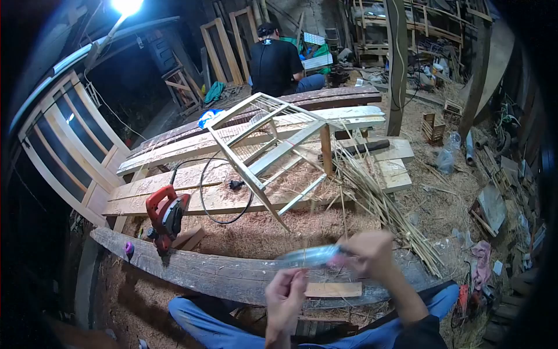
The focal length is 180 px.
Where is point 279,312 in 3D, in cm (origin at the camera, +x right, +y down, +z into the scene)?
(-0.1, 21.9, 22.8)

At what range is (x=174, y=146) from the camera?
959 mm

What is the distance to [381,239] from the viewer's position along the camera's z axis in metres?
0.260

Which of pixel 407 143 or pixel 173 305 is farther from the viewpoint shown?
pixel 407 143

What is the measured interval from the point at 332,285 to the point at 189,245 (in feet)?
3.055

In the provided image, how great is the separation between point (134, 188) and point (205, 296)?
82.0cm

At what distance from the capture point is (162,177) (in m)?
0.809

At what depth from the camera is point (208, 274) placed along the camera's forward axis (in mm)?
443

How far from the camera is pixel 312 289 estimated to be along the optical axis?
13.91 inches

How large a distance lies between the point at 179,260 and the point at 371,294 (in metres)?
0.588

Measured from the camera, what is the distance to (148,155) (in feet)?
3.321

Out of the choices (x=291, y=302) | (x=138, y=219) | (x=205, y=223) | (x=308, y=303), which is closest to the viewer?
(x=291, y=302)

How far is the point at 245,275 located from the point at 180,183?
53.4 cm

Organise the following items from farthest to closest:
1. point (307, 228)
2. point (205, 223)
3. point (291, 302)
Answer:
point (205, 223)
point (307, 228)
point (291, 302)

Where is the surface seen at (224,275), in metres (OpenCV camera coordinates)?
(-0.157, 0.280, 0.436)

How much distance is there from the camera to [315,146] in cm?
66.2

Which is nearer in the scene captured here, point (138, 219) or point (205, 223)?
point (205, 223)

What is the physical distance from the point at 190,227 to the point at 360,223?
3.449ft

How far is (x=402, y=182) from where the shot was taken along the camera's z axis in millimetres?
486

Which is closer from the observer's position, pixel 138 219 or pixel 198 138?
pixel 198 138

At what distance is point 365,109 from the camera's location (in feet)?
2.417

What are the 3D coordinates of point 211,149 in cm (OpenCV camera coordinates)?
(-36.3, -14.5, 89.4)

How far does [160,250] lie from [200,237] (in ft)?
1.526
